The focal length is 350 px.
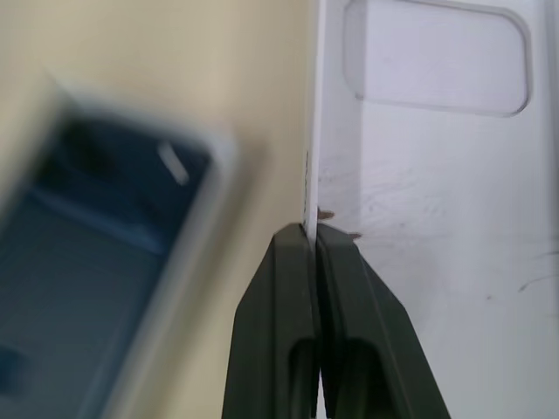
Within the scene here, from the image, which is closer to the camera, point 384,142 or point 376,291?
point 376,291

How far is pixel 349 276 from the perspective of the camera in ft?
0.23

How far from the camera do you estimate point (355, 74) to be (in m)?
0.12

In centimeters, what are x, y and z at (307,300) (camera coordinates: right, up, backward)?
(0.6, -1.7, -6.4)

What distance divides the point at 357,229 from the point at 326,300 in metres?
0.05

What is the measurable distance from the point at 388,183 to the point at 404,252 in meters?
0.02

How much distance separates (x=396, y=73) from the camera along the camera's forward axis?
0.12m

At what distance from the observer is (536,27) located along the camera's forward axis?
5.11 inches

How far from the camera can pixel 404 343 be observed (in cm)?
6.0

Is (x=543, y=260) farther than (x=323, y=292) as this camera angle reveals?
Yes

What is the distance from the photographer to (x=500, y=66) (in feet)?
0.42

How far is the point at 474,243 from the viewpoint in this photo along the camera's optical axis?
0.12 metres

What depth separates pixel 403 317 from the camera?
0.06 metres

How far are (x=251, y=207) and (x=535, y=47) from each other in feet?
0.41

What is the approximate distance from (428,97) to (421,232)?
0.163 feet

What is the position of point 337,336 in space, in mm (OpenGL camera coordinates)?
(11, -23, -61)

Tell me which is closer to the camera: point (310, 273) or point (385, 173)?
point (310, 273)

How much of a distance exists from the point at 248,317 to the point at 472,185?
0.318 feet

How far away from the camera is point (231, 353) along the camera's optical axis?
5.8cm

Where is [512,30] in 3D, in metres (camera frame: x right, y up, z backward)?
(0.091, 0.069, -0.129)
